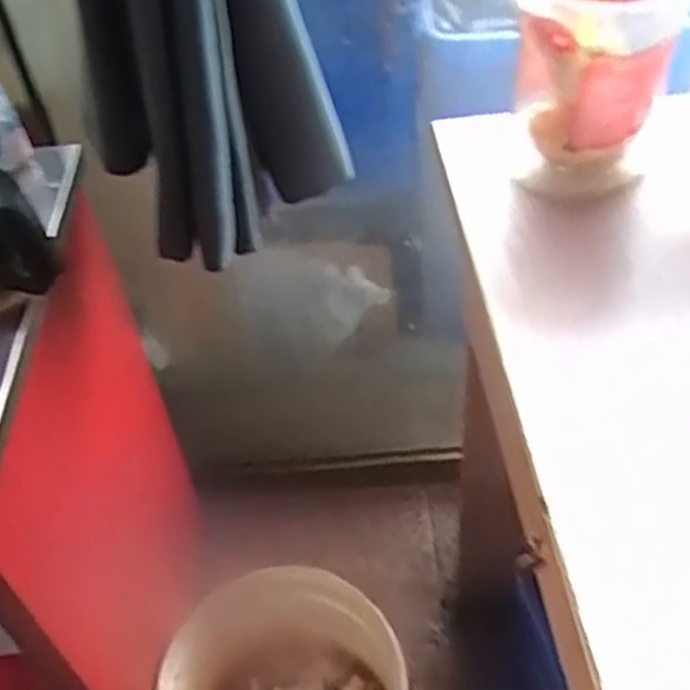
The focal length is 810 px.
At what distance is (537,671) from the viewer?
2.858 feet

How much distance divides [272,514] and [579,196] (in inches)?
40.73

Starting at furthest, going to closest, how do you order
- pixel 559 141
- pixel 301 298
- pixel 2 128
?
pixel 301 298 → pixel 2 128 → pixel 559 141

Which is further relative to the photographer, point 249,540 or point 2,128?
point 249,540

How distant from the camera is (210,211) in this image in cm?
65.9

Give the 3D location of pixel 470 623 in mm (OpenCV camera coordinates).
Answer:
(169, 375, 1110)

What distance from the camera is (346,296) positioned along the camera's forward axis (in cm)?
139.1

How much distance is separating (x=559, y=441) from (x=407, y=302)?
65.3cm

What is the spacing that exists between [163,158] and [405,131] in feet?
1.738

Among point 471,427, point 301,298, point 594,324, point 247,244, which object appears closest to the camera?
point 594,324

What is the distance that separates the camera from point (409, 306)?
1121mm

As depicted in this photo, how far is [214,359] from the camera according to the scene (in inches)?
57.76

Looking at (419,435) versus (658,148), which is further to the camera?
(419,435)

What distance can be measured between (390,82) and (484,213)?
47.5cm

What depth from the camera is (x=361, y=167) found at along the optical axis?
119.8 cm

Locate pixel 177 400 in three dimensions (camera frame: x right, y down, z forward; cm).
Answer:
(-31.7, 10.5, 153.8)

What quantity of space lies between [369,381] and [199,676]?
66.3 cm

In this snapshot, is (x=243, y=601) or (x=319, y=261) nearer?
(x=243, y=601)

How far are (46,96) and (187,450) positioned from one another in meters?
0.875

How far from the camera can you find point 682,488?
1.459 feet

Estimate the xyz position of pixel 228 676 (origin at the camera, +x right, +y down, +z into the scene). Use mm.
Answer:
(-136, 384, 961)

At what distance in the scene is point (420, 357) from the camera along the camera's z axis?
1454 mm

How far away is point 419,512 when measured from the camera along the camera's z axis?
1336mm
